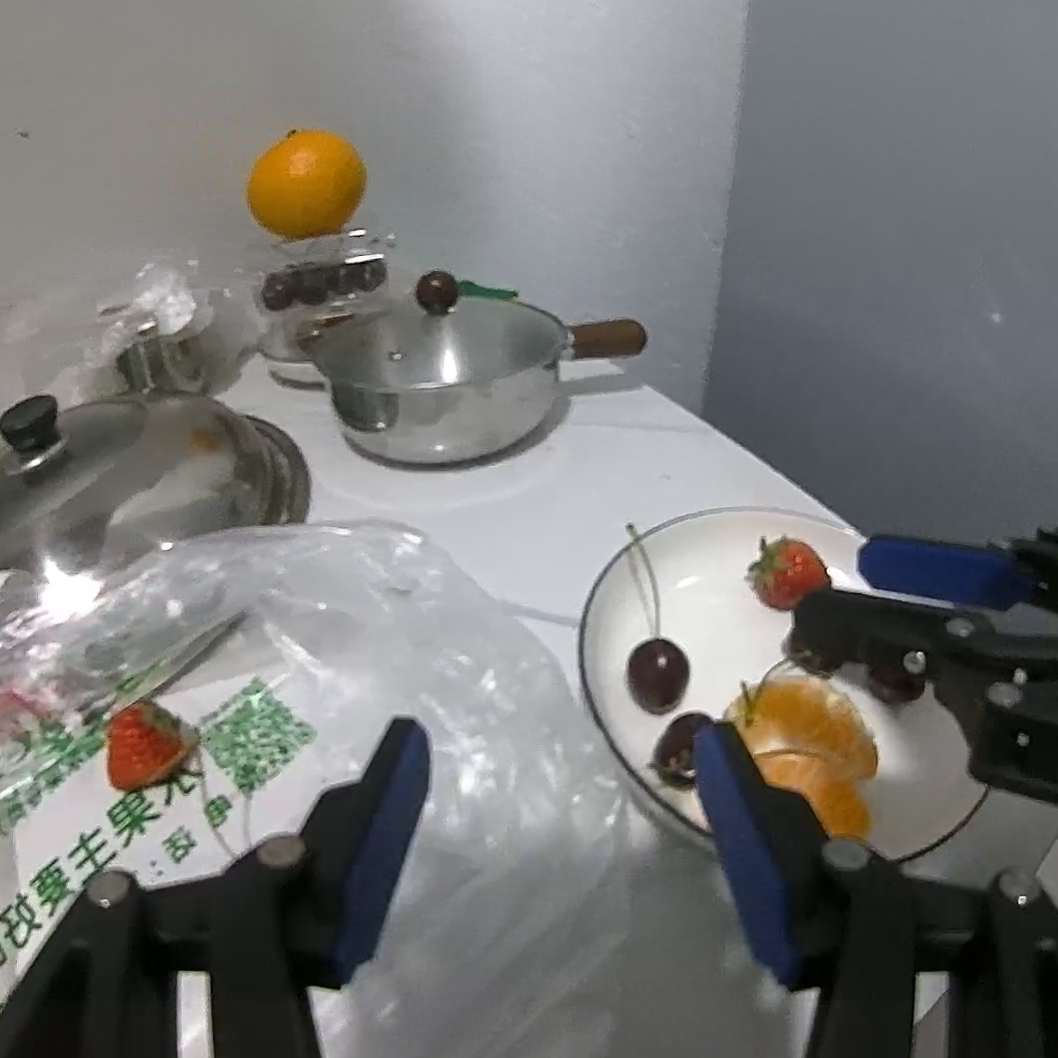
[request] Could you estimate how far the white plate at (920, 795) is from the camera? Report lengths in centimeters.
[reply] The white plate at (920, 795) sits about 20.2 cm away.
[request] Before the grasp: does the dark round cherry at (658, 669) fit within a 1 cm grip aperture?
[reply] nope
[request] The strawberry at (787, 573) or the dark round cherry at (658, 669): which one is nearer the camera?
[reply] That would be the dark round cherry.
